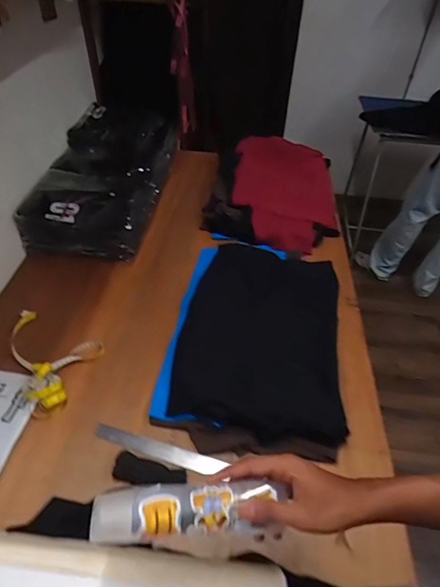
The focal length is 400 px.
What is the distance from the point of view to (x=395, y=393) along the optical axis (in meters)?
1.83

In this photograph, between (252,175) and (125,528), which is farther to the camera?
(252,175)

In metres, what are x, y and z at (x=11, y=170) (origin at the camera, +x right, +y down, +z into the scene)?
(-0.585, -0.344, 1.128)

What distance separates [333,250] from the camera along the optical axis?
1.20 m

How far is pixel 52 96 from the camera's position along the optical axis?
1231 mm

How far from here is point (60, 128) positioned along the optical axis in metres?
1.26

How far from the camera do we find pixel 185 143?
1.57m

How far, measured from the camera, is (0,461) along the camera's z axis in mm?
722

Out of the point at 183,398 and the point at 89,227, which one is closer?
the point at 183,398

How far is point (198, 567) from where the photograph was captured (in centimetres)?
48.8

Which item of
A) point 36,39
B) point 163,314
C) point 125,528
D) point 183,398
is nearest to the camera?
point 125,528

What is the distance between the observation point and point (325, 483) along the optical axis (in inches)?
16.42

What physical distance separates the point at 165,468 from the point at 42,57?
118.7cm

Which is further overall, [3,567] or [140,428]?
[140,428]

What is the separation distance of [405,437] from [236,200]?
116.1 centimetres

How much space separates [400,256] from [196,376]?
1.76m

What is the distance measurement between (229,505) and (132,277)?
730mm

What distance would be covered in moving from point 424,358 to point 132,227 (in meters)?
1.60

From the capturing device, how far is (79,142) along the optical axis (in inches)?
50.79

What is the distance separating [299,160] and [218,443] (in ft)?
3.30

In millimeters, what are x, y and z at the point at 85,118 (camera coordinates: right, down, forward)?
(-454, -587, 1351)

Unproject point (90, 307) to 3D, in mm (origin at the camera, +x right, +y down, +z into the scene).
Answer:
(-308, 32, 957)

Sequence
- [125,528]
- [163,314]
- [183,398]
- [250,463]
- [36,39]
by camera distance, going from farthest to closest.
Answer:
[36,39] → [163,314] → [183,398] → [250,463] → [125,528]
